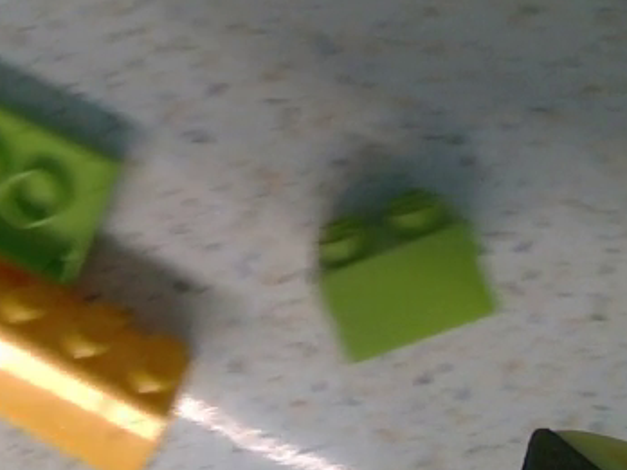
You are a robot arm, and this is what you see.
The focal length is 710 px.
Given the spot at pixel (x=415, y=326) and the spot at pixel (x=90, y=249), the farther one from the lens is the spot at pixel (x=90, y=249).
The depth of the yellow-orange brick at (x=35, y=361) is 5.6 in.
The estimated depth of the spot at pixel (x=254, y=244) from the camera is 6.7 in.
From where the picture was taken, the spot at pixel (x=148, y=89) is about 6.3 in away.
From the viewpoint of this photo, the spot at pixel (x=24, y=391) is 5.6 in away.
From the viewpoint of this photo, the spot at pixel (x=485, y=78) is 6.3 in away.
The range from the camera to the spot at pixel (x=143, y=78) is 6.3 in.
Taking depth into account, the spot at pixel (x=24, y=391) and the yellow-orange brick at (x=35, y=361) are 0.3 in apart.
